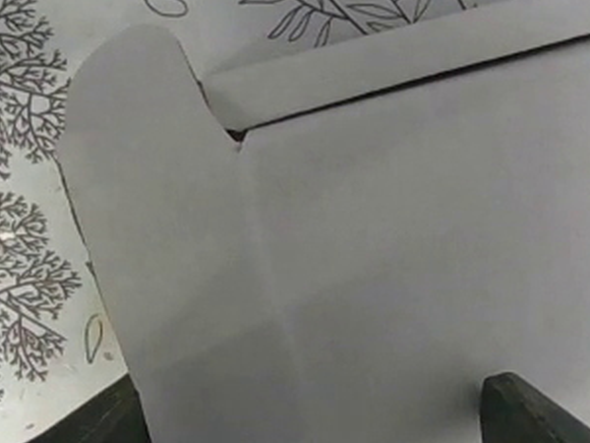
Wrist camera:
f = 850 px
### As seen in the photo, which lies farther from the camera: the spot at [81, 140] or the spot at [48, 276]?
The spot at [48, 276] is farther.

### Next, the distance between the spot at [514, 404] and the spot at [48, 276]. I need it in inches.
Approximately 3.5 inches.

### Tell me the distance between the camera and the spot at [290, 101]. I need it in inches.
5.2 inches, roughly.

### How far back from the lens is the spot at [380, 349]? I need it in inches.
Roughly 5.5 inches from the viewpoint.

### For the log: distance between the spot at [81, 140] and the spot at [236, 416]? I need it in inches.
Somewhere around 2.0 inches.

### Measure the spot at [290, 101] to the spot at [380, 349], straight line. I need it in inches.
Straight line: 1.7 inches.

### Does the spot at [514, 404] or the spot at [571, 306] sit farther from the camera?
The spot at [571, 306] is farther.

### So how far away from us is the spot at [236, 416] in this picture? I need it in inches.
It's 5.4 inches away.

